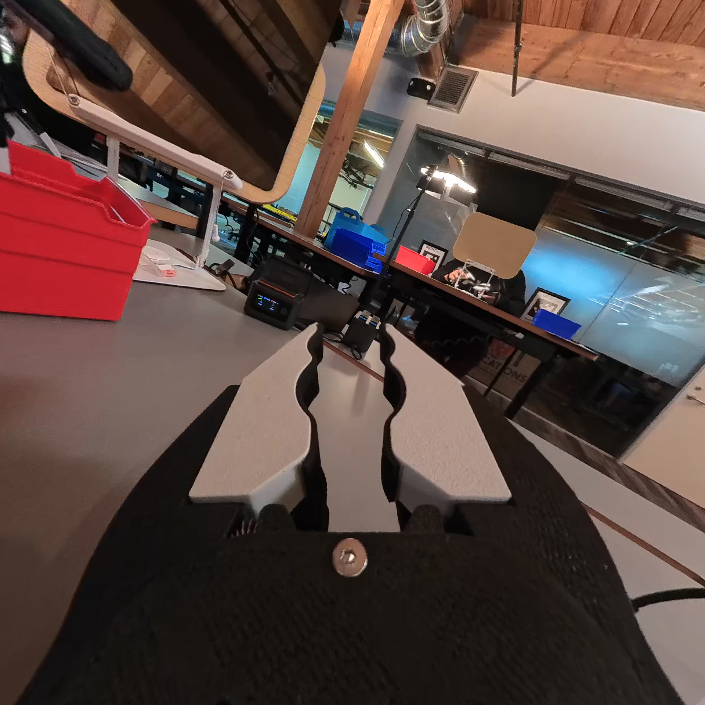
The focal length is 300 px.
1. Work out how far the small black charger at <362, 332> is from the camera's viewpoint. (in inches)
Approx. 19.4in
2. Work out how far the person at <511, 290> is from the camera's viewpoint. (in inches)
Approx. 83.5in
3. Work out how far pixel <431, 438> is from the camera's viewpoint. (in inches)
Approx. 3.0in
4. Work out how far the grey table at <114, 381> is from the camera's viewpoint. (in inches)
Approx. 8.4in
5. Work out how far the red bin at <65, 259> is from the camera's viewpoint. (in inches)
Approx. 8.9in
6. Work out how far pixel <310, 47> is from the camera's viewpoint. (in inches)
Approx. 16.9in
